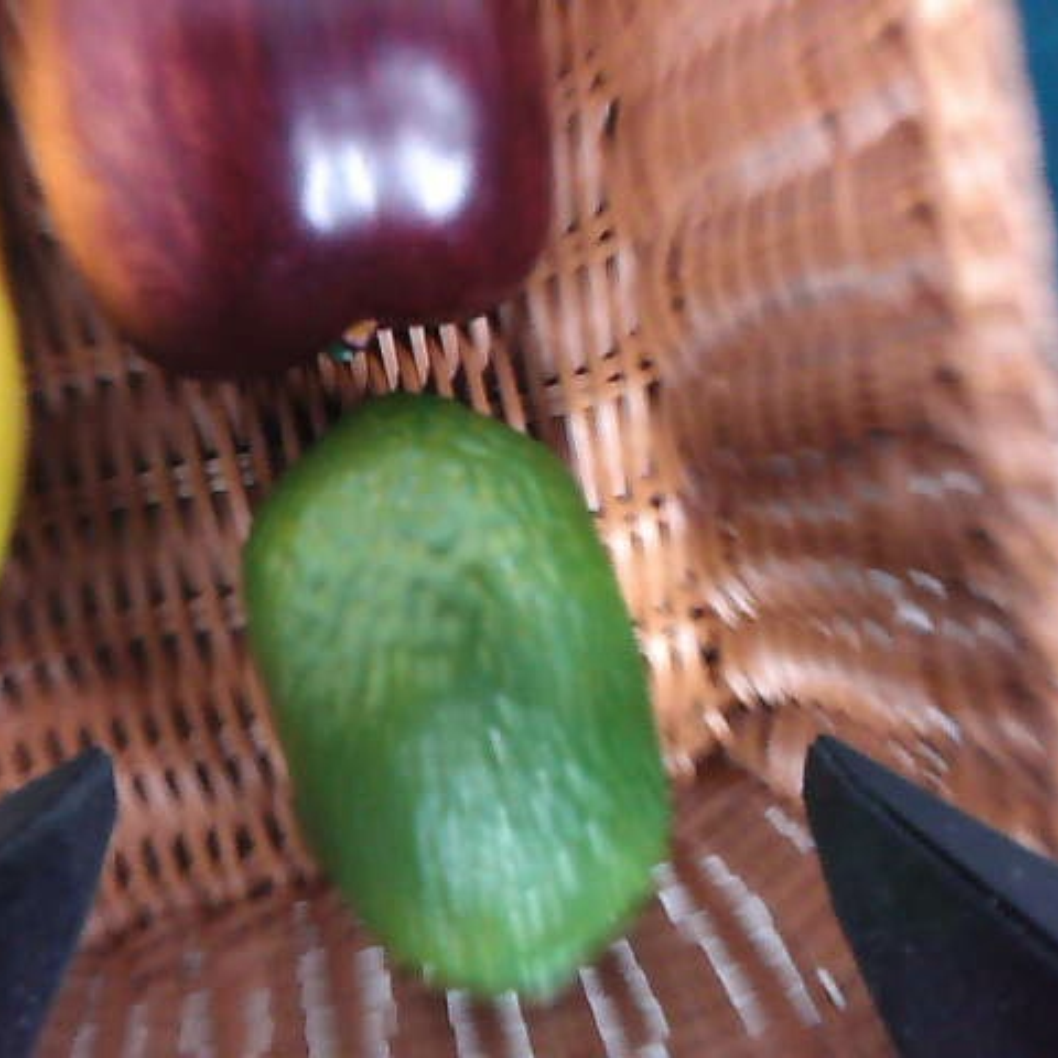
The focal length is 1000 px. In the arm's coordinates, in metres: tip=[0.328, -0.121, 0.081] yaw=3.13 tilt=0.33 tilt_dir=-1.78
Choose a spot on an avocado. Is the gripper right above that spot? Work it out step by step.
Avocado: pixel (444, 649)
Spot straight below the gripper: (472, 770)
Gap right in the picture ≈ -0.004 m
Gap up in the picture ≈ 0.016 m
Picture right, in the arm's axes = (cos(yaw), sin(yaw)) = (cos(3.13), sin(3.13)) = (-1.000, 0.012)
Picture up, in the arm's axes = (-sin(yaw), cos(yaw)) = (-0.012, -1.000)
Move = gap right · picture right + gap up · picture up = -0.004 · (-1.000, 0.012) + 0.016 · (-0.012, -1.000) = (0.004, -0.016) m
Goal = tip + move = (0.328, -0.121) + (0.004, -0.016) = (0.332, -0.137) m
Length of the move = √(0.004² + (-0.016)²) = 0.016 m
Lined up (within 0.02 m)? 0.016 < 0.02, so yes
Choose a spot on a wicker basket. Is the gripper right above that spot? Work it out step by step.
Wicker basket: pixel (783, 340)
Spot straight below the gripper: (472, 770)
Gap right in the picture ≈ 0.046 m
Gap up in the picture ≈ 0.056 m
Picture right, in the arm's axes = (cos(yaw), sin(yaw)) = (cos(3.13), sin(3.13)) = (-1.000, 0.012)
Picture up, in the arm's axes = (-sin(yaw), cos(yaw)) = (-0.012, -1.000)
Move = gap right · picture right + gap up · picture up = 0.046 · (-1.000, 0.012) + 0.056 · (-0.012, -1.000) = (-0.047, -0.055) m
Goal = tip + move = (0.328, -0.121) + (-0.047, -0.055) = (0.281, -0.176) m
Length of the move = √((-0.047)² + (-0.055)²) = 0.072 m
Lined up (within 0.02 m)? 0.072 ≥ 0.02, so no
